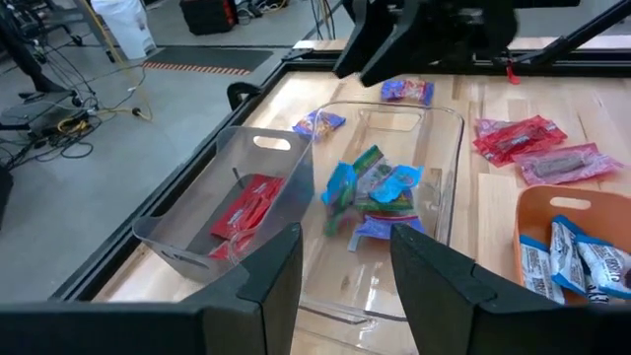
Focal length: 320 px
**Question:** Lateral offset, tool tip to the red packet located at (x=530, y=136), in millimetres? Return JSON. Use signs: + is right.
**Answer:** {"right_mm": 284}

**Question:** Relative to the gripper, how far over to the left or right is the orange tray located at (x=596, y=210), in millimetres? Return JSON. Positive means right.
**Answer:** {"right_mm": 261}

**Question:** Please report the distance between the lens and the orange tray located at (x=596, y=210). In millimetres, please. Return JSON.
**Answer:** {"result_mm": 308}

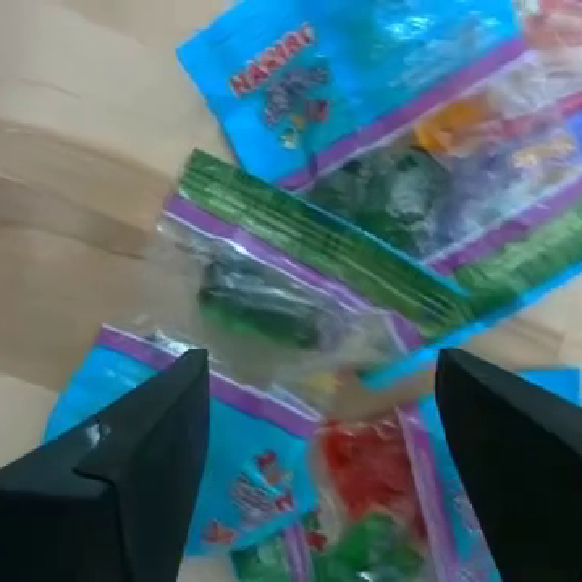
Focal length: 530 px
**Question:** Lateral offset, tool tip to the blue crinkly candy packet located at (x=320, y=73), in millimetres? Return JSON. Count right as positive.
**Answer:** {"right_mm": -3}

**Question:** Please report the distance between the lens and the blue crinkly candy packet located at (x=320, y=73). In millimetres, please. Return JSON.
**Answer:** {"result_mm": 119}

